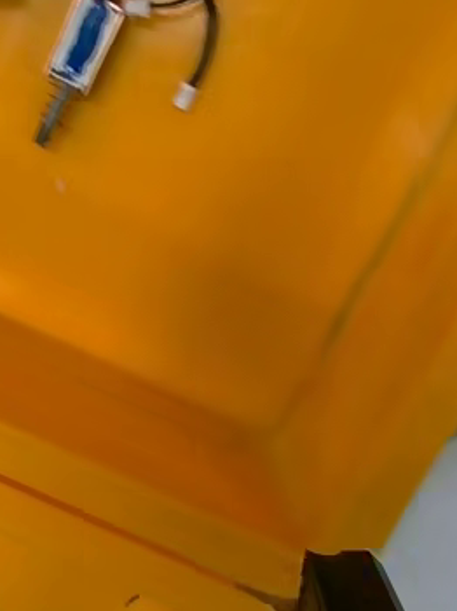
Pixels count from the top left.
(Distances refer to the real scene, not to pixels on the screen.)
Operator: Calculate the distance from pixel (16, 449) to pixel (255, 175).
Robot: 12 centimeters
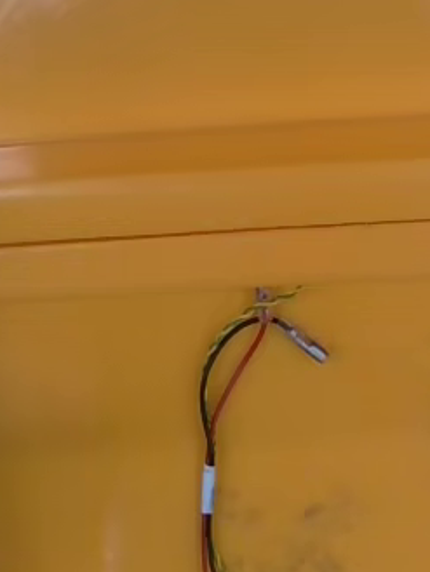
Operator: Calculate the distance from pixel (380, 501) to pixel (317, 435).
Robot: 4 centimeters
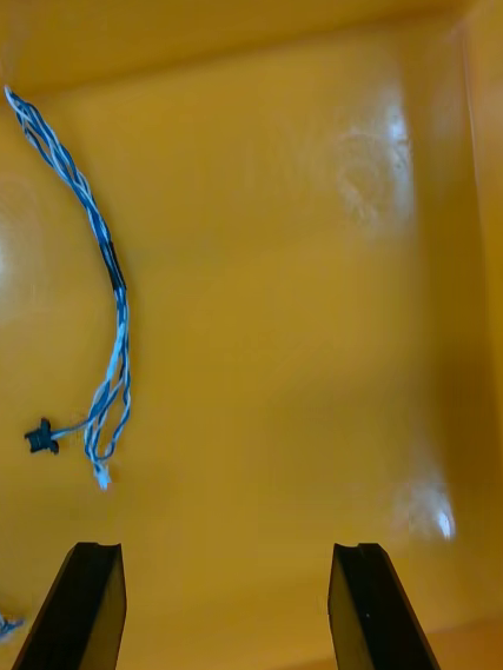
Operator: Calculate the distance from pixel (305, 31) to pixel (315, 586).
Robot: 23 centimeters
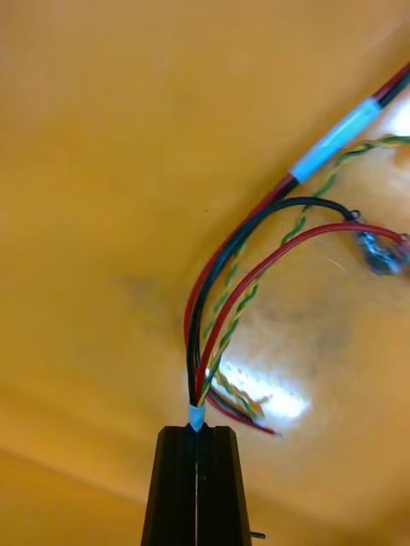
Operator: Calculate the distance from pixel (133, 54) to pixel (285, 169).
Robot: 4 centimeters
